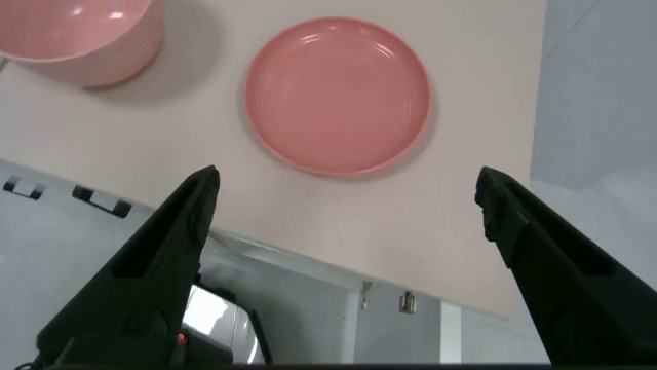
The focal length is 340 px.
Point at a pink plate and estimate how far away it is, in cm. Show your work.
Location: (339, 98)
Edges: (245, 96), (430, 96)
Apparent size = 430 − 245 = 185 px
True size ≈ 16.9 cm
Distance from the camera = focal length × true size ÷ apparent size = 340 × 16.9 ÷ 185 = 31.1 cm
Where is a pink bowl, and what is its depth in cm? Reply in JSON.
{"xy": [85, 41], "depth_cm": 34.5}
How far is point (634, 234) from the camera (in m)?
1.014
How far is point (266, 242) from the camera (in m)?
0.282
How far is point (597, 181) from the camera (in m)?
1.062
